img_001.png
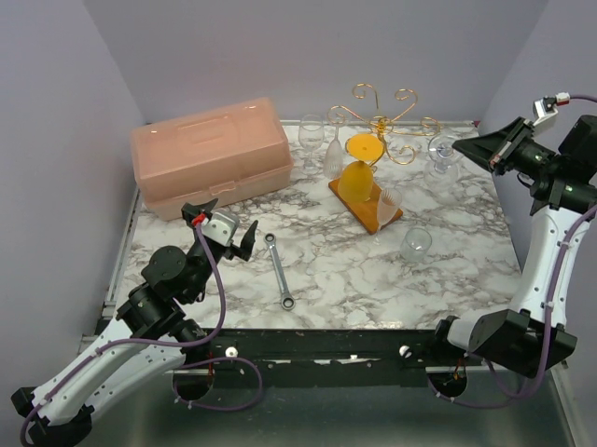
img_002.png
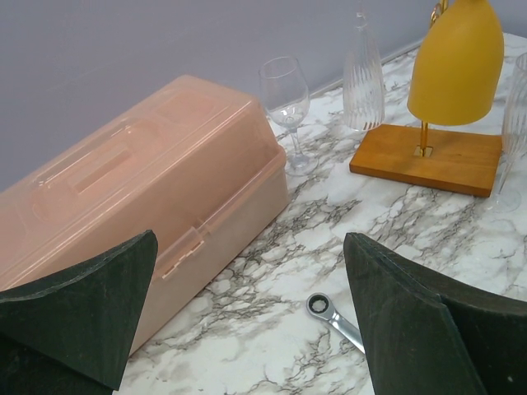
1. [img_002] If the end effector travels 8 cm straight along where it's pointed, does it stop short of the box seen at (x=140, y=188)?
yes
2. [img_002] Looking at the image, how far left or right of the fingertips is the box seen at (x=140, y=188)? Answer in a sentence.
The lateral shift required before the jaws line up with the box seen at (x=140, y=188) is 13.3 cm left.
